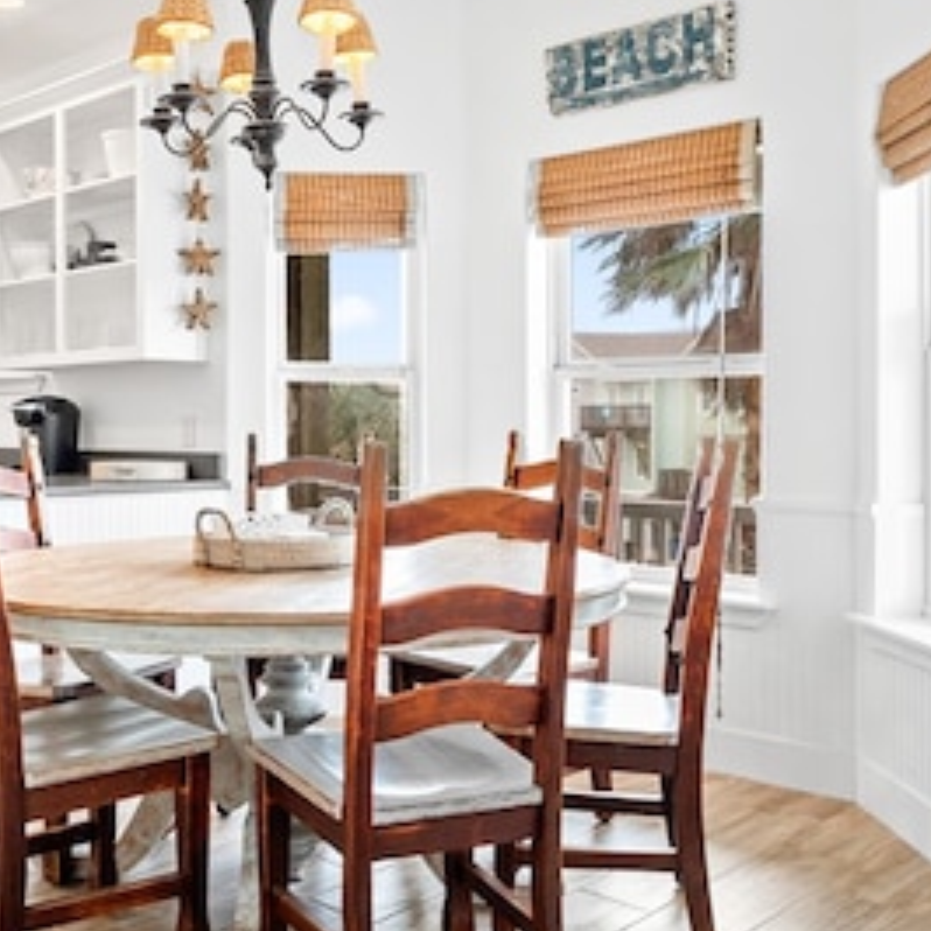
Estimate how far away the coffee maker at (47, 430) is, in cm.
500.4
